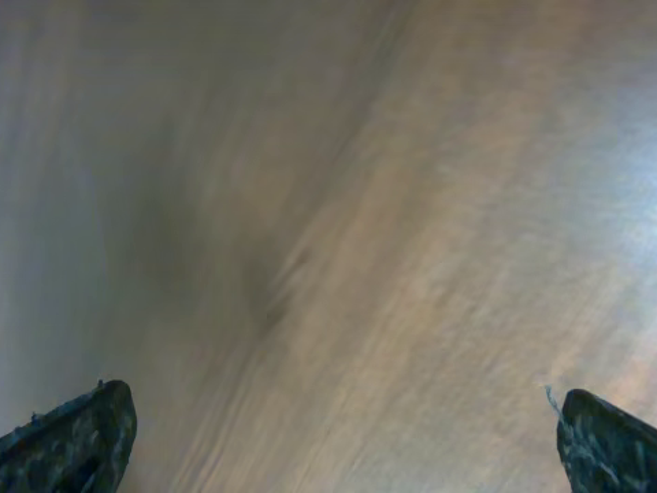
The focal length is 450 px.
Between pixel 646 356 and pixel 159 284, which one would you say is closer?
pixel 646 356

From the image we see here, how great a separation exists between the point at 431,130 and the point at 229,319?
0.708ft

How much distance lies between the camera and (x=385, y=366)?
0.323 m

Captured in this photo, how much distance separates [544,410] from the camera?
0.286 metres

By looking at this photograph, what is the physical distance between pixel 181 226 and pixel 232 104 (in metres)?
0.108

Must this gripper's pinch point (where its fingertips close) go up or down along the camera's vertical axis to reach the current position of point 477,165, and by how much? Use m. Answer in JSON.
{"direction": "up", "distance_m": 0.088}

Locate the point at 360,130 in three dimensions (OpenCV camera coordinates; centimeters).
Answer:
(2.3, -8.2, 31.4)

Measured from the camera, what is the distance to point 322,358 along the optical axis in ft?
1.115

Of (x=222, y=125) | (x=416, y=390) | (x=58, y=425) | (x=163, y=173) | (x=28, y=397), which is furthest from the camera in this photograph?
(x=28, y=397)

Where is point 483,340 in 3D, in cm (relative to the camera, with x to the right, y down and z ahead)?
(10.5, 6.4, 29.6)

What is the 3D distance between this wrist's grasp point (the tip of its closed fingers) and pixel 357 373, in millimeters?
244

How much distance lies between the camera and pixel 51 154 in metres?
0.423

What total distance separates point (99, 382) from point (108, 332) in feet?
0.171

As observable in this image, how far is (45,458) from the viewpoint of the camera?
0.232ft

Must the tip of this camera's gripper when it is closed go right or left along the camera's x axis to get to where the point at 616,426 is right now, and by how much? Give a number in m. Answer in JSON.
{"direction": "right", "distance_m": 0.045}

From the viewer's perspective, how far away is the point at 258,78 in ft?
1.115

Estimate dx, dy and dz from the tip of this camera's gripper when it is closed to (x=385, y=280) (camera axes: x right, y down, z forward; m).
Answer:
(0.036, -0.011, 0.222)

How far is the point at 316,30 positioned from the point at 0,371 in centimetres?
46.5

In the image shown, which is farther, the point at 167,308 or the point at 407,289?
the point at 167,308

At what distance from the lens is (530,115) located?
274mm

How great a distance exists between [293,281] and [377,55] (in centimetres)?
17.4

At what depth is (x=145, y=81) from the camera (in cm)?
37.7

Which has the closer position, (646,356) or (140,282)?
(646,356)

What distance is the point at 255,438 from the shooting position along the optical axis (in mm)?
368

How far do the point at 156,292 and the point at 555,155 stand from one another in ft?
1.080

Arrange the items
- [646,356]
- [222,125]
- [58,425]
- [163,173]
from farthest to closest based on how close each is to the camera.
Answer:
[163,173] > [222,125] > [646,356] > [58,425]

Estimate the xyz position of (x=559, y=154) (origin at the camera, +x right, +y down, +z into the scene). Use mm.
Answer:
(144, -58, 270)
